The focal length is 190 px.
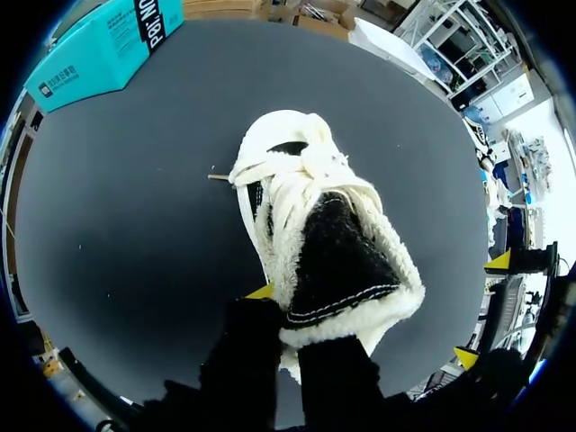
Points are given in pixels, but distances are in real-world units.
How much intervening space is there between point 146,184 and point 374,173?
9.97 inches

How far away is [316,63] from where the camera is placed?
23.0cm

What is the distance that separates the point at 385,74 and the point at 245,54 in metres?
0.27

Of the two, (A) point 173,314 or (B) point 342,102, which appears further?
(B) point 342,102

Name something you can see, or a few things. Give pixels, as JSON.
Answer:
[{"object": "black fleece-edged tongue", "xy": [337, 261]}, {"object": "white laces", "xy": [297, 172]}]

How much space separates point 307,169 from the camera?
97 millimetres

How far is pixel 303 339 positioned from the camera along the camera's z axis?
61mm

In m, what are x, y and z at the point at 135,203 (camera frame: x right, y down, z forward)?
(-0.153, -0.008, 0.143)

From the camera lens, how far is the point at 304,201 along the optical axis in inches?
3.62

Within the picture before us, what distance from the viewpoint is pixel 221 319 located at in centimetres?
14.5

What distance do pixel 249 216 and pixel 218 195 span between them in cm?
3.6

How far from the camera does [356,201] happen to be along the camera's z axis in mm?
98

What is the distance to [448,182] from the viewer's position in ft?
0.84

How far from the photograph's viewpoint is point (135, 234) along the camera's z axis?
0.14 meters

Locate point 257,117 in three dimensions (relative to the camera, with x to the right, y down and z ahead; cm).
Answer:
(-3.5, -10.3, 18.8)

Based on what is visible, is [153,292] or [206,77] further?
[206,77]

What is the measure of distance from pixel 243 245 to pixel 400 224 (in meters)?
0.18

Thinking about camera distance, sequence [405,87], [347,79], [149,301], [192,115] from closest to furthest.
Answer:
[149,301] < [192,115] < [347,79] < [405,87]
